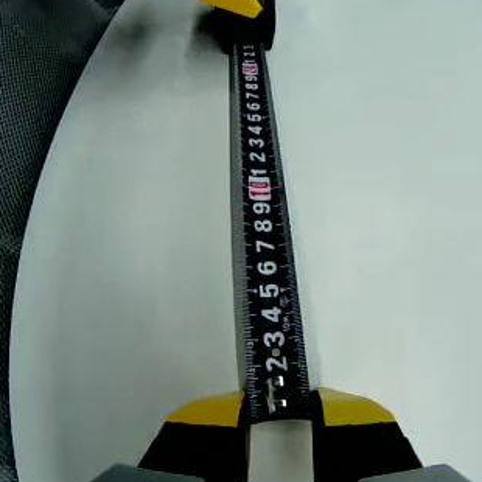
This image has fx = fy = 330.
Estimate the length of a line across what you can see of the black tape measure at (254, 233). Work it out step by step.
Real span ≈ 2.3 cm
Endpoints: (235, 235), (288, 230)
Span in the image = sqrt((288 - 235)^2 + (235 - 230)^2) = 53 px
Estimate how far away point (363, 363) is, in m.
0.129
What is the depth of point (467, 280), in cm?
14.2
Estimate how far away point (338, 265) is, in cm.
14.8
